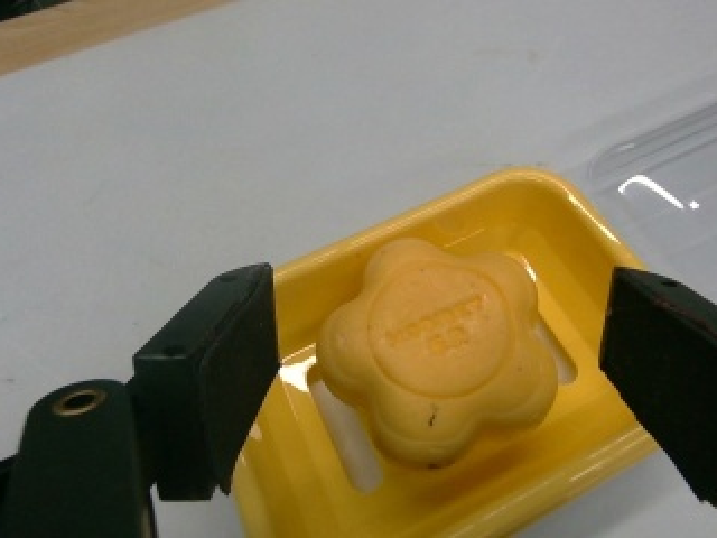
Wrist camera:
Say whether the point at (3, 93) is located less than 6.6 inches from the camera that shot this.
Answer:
No
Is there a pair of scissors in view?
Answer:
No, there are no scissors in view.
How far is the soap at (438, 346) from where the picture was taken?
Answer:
Roughly 4.8 inches
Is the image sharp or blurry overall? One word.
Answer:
Blurry
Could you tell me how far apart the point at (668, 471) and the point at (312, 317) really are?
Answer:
Roughly 4.7 inches
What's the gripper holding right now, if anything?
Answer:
The gripper doesn't appear to be holding anything; its jaws are open.
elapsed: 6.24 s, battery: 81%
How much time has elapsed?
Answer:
6.24 s have elapsed.
